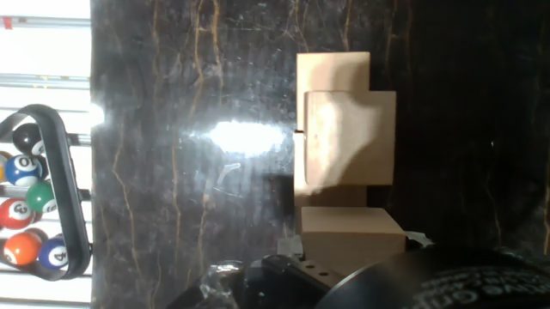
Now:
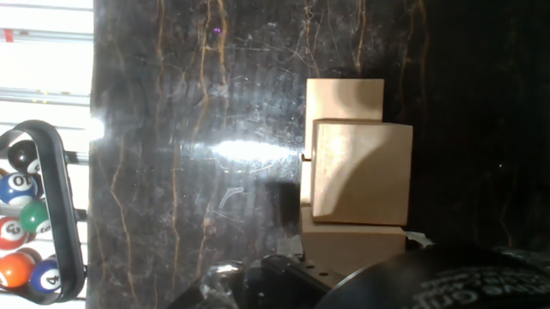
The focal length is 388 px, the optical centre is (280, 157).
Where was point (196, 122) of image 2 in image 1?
[192, 101]
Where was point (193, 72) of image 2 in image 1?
[188, 53]
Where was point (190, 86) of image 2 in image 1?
[185, 66]
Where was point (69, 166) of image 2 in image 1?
[71, 147]
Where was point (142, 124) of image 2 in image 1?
[140, 105]
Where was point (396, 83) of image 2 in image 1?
[383, 58]
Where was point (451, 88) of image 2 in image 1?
[435, 62]
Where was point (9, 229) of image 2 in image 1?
[16, 209]
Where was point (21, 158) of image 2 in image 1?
[26, 140]
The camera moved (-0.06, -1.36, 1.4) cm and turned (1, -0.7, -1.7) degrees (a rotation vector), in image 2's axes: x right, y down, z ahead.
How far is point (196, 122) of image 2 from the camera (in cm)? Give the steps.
Match in image 1: (192, 101)
Lens distortion: small
With the camera's turn undone = (192, 101) rotated by (-1, 0.7, 1.7) degrees = (199, 106)
Disparity in y = 106 - 122 = -16 px
Pixels from centre = 106 - 157 = -51 px
Depth = (focal length * move down - pixels from centre * move ahead) / disparity = (388 * (-1.36) - (-51) * 1.4) / (-16) = (-527.68 - (-71.4)) / (-16) = -456.28 / (-16) = 28.5 cm
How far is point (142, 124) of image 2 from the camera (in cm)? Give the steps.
Match in image 1: (140, 105)
Lens distortion: small
With the camera's turn undone = (140, 105) rotated by (-1, 0.7, 1.7) degrees = (147, 108)
Disparity in y = 108 - 124 = -16 px
Pixels from centre = 108 - 157 = -49 px
Depth = (focal length * move down - pixels from centre * move ahead) / disparity = (388 * (-1.36) - (-49) * 1.4) / (-16) = (-527.68 - (-68.6)) / (-16) = -459.08 / (-16) = 28.7 cm
